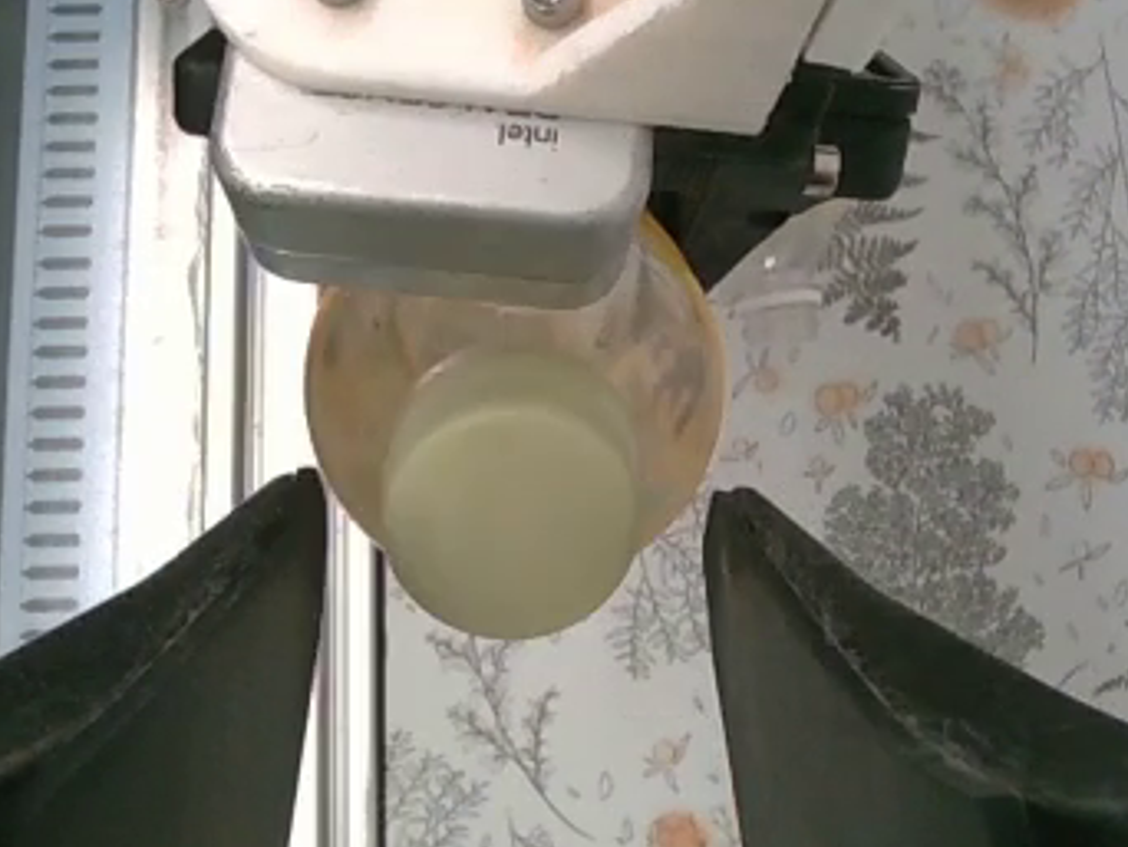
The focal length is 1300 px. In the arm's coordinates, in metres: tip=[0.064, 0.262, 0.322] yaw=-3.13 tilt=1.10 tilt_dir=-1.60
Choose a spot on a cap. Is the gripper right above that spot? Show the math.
Cap: pixel (506, 505)
Where the gripper would land: (512, 510)
Error right in the picture ≈ -0.001 m
Error up in the picture ≈ 0.000 m
Picture right, in the arm's axes = (cos(yaw), sin(yaw)) = (cos(-3.13), sin(-3.13)) = (-1.000, -0.012)
Picture up, in the arm's axes = (-sin(yaw), cos(yaw)) = (0.012, -1.000)
Move = error right * picture right + error up * picture up = -0.001 * (-1.000, -0.012) + 0.000 * (0.012, -1.000) = (0.001, 0.000) m
Target = tip + move = (0.064, 0.262) + (0.001, 0.000) = (0.065, 0.262) m
Length of the move = sqrt(0.001^2 + 0.000^2) = 0.001 m
Lined up (within 0.02 m)? 0.001 < 0.02, so yes
